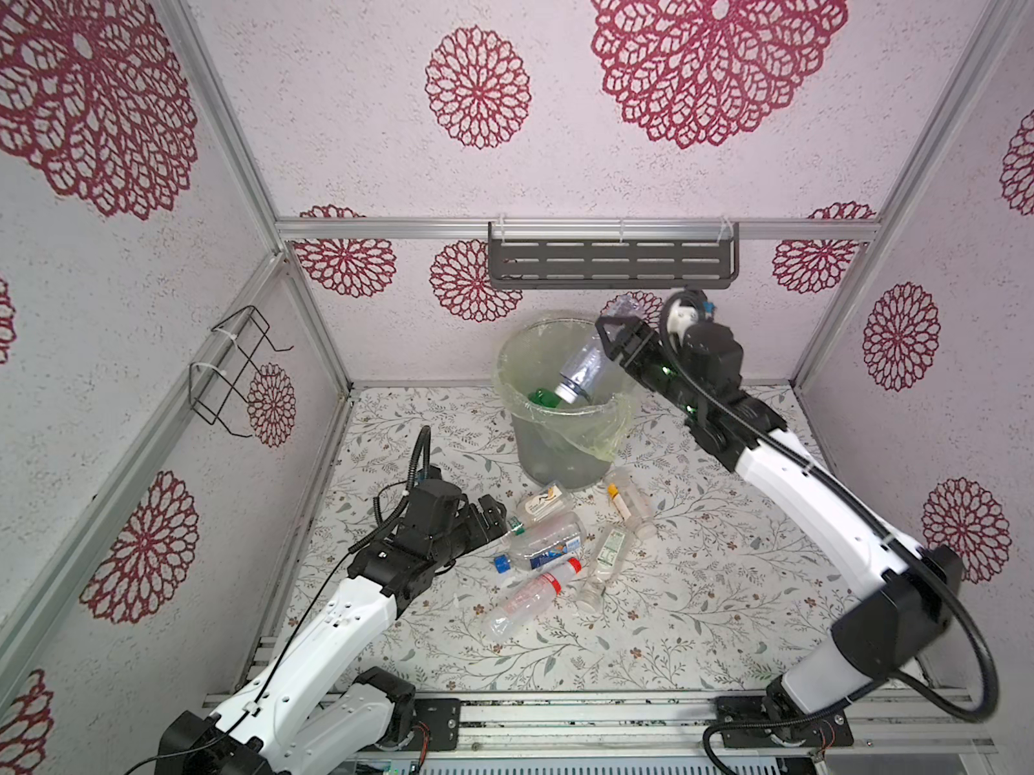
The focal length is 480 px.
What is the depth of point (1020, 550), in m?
0.701
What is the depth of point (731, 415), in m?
0.529
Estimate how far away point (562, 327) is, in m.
0.961
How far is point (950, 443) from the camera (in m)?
0.819
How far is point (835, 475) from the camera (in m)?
1.119
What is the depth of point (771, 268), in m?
1.043
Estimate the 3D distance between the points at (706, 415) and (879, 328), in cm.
68.6
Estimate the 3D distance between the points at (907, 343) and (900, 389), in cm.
8.7
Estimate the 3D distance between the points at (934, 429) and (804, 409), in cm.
39.6
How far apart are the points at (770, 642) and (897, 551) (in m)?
0.473
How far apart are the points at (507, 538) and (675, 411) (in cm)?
53.5
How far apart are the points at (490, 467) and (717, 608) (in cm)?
53.8
